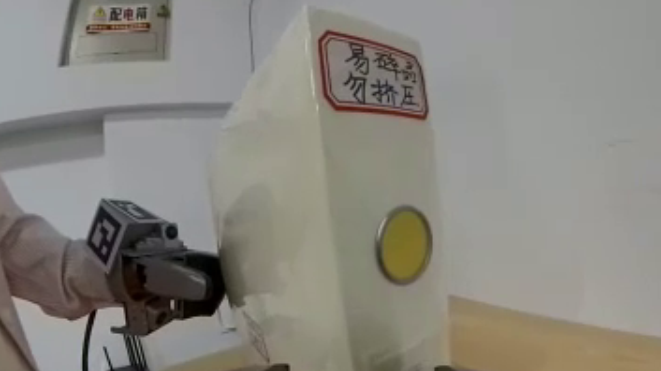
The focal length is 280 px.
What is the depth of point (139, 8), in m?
0.81
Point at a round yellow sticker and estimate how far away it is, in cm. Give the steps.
Position in the image: (405, 246)
Edges: (403, 207), (403, 283)
Span in pixels = 283 − 207 = 76 px
Real span ≈ 2.7 cm
Depth = focal length × real span ÷ span in pixels = 280 × 2.7 ÷ 76 = 9.9 cm
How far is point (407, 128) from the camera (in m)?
0.10
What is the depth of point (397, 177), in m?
0.09
